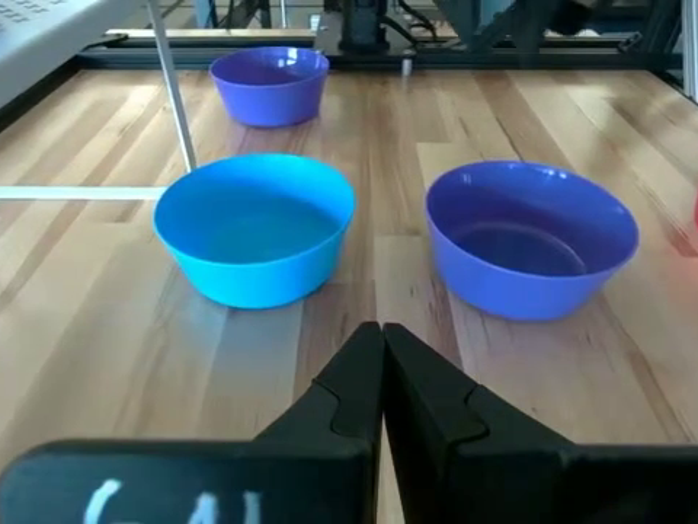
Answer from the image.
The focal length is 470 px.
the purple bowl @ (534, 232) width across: 11.5 centimetres
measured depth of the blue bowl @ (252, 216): 34.4 centimetres
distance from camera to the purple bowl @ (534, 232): 33.3 centimetres
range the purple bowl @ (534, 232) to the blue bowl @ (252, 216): 20.3 centimetres
